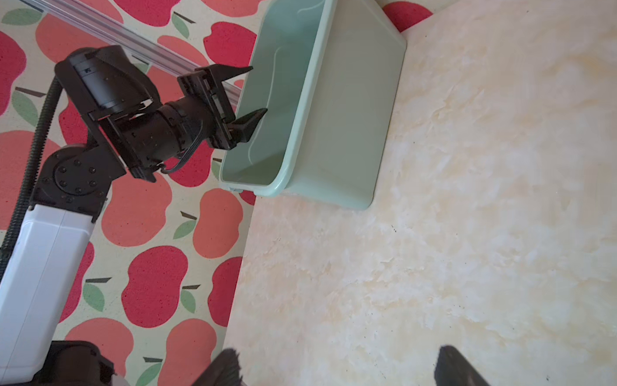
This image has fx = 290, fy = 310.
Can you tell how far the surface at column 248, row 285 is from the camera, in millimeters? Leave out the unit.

779

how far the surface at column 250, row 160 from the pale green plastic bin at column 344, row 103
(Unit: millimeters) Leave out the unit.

241

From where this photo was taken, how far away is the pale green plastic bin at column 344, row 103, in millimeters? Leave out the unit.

432

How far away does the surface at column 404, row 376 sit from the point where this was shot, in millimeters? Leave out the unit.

374

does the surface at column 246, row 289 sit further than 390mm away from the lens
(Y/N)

Y

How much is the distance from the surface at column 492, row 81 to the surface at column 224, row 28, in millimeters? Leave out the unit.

579

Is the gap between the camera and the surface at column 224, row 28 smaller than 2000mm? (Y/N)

Y

